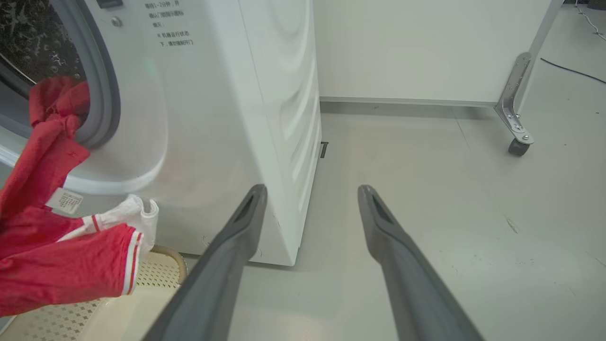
Question: What's the distance between pixel (435, 248) and pixel (337, 300)? I need it in metres. Round it. Digits only.
Answer: 0.22

Question: What's the distance between pixel (482, 97) and pixel (337, 48)? I need it in metres. Round it. Digits only.
Answer: 0.47

Question: What's the distance between pixel (303, 295) and pixel (317, 211)? I need it in metres. Round it. Digits only.
Answer: 0.19

Question: Of pixel (317, 211) and pixel (303, 295), which one is farther from the camera?
Answer: pixel (317, 211)

Question: How far is pixel (482, 97) from where the picture was taken? I need it in metres. Round it. Digits only.
Answer: 0.69

Question: please estimate depth for pixel (501, 288)
I need it in metres. Round it. Digits only.
Answer: 0.38

Question: Tell me the distance from the viewpoint to pixel (337, 300). I need it in metres. Round it. Digits only.
Answer: 0.40

